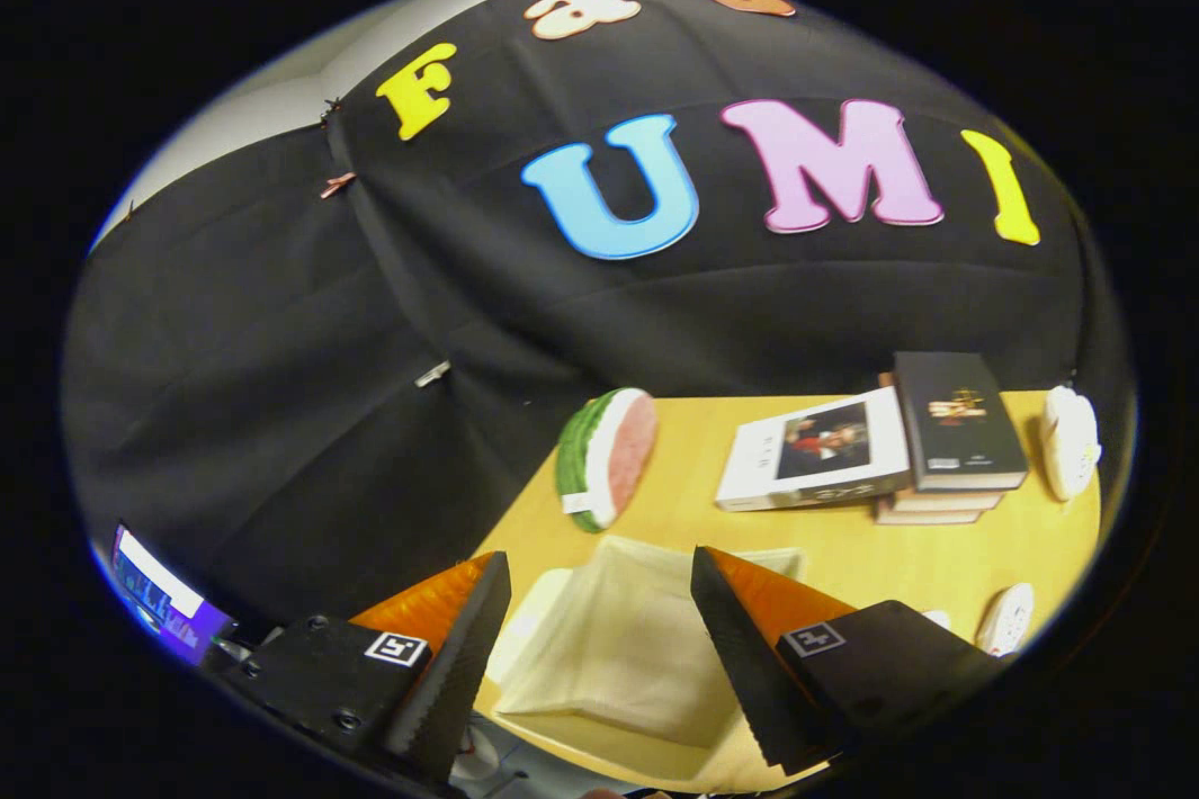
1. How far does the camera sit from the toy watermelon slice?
about 23.2 inches
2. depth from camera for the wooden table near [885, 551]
about 13.3 inches
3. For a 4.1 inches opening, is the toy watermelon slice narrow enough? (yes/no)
no
